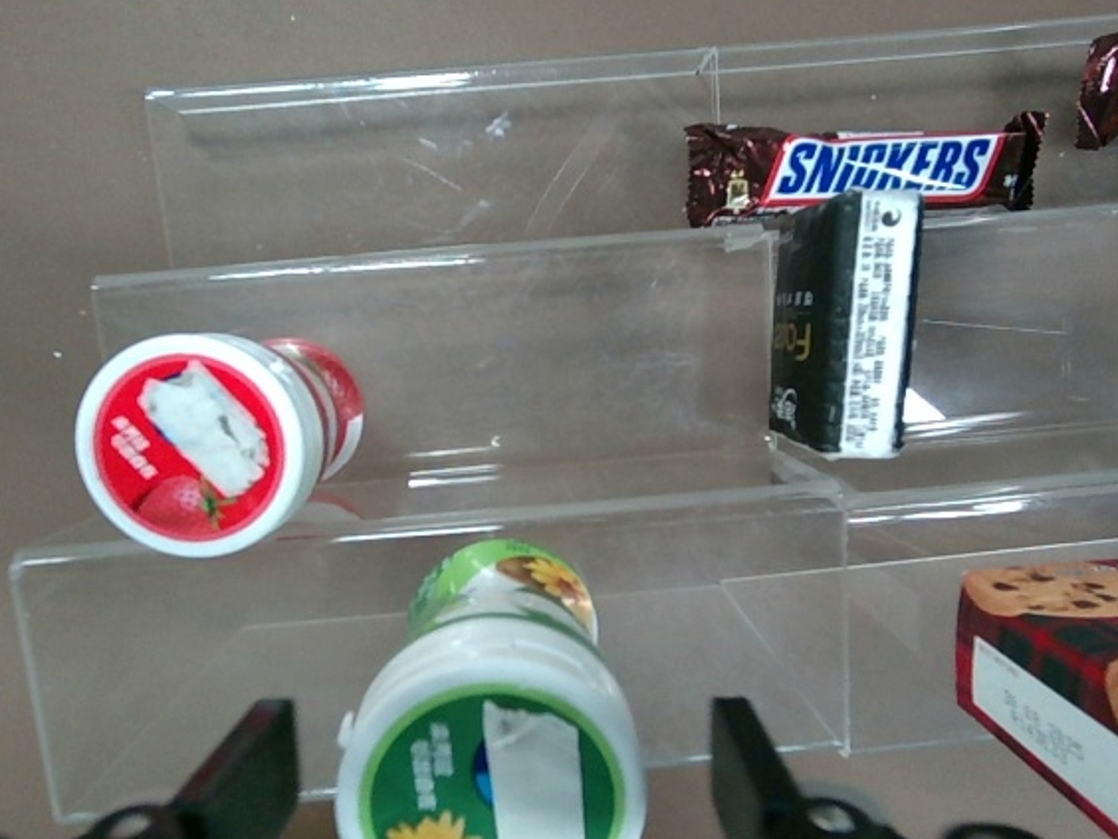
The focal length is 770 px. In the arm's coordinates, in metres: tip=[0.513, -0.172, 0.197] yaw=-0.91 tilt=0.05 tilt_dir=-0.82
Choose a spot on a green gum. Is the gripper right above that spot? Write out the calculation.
Green gum: at (496, 814)
Spot straight below the gripper: (506, 712)
Offset right in the picture ≈ -0.001 m
Offset up in the picture ≈ -0.006 m
Picture right, in the arm's axes = (cos(yaw), sin(yaw)) = (cos(-0.91), sin(-0.91)) = (0.614, -0.790)
Picture up, in the arm's axes = (-sin(yaw), cos(yaw)) = (0.790, 0.614)
Move = offset right × picture right + offset up × picture up = -0.001 × (0.614, -0.790) + (-0.006) × (0.790, 0.614) = (-0.005, -0.003) m
Target = tip + move = (0.513, -0.172) + (-0.005, -0.003) = (0.508, -0.175) m
Distance to move = √((-0.005)² + (-0.003)²) = 0.006 m
Lined up (within 0.02 m)? 0.006 < 0.02, so yes
